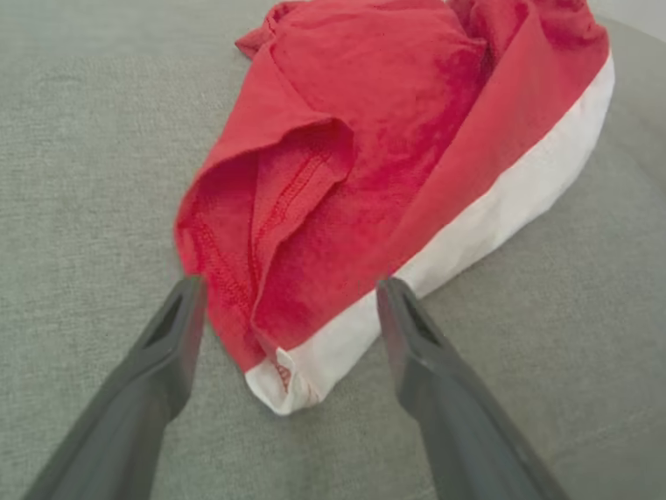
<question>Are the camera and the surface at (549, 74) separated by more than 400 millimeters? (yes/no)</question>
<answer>no</answer>
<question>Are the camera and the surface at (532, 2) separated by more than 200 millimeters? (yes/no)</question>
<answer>yes</answer>
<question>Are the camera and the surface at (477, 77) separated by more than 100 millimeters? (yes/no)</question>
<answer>yes</answer>
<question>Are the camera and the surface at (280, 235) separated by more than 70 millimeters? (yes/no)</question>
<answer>yes</answer>
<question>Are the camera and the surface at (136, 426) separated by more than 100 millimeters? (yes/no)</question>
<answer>no</answer>
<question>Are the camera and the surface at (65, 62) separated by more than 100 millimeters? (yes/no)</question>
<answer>yes</answer>
